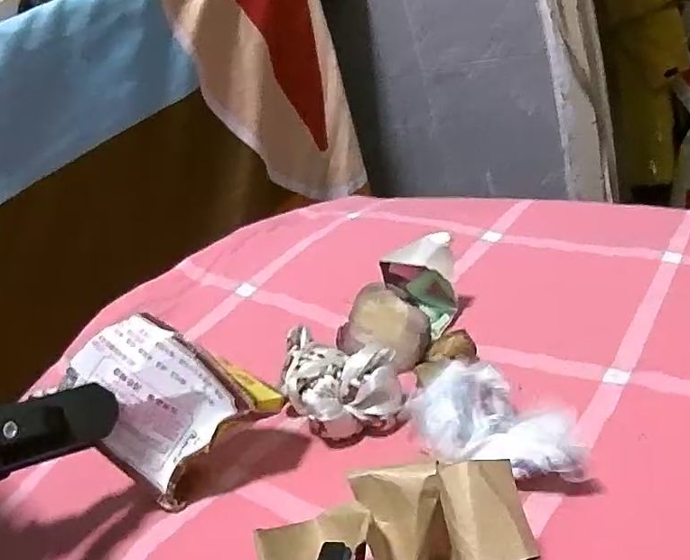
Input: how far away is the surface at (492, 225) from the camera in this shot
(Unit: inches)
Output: Approx. 13.0 inches.
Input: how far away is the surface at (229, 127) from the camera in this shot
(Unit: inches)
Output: Approx. 19.1 inches.
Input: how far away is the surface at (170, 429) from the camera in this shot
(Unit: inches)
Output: Approx. 7.0 inches.
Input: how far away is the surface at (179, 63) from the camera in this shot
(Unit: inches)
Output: Approx. 17.0 inches.
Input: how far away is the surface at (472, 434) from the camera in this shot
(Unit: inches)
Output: Approx. 6.2 inches.
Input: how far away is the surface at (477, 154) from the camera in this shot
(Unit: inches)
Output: Approx. 27.1 inches.
